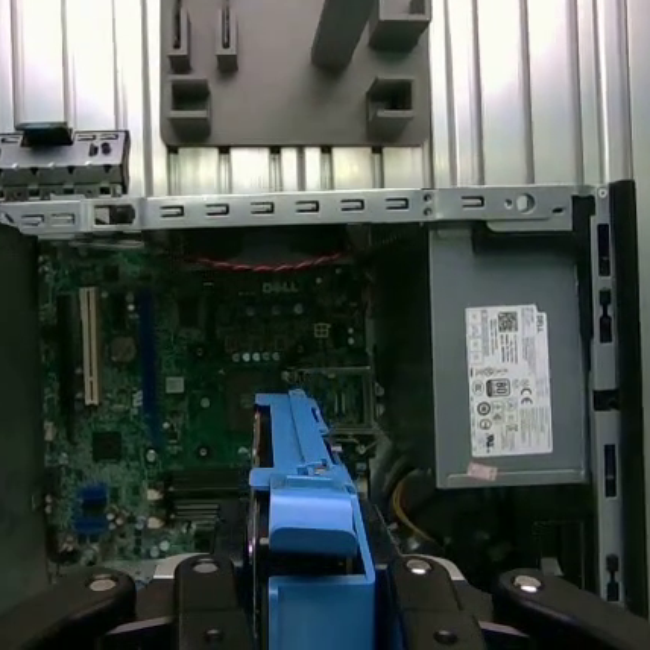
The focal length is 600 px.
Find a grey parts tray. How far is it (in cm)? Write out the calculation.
Position in the image: (295, 23)
Edge pixels: (163, 33), (425, 33)
Apparent size = 425 - 163 = 262 px
Actual size ~ 19.4 cm
Depth = focal length * actual size / apparent size = 600 * 19.4 / 262 = 44.4 cm
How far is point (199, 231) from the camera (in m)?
0.307
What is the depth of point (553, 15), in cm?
47.4
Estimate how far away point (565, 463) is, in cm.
31.1
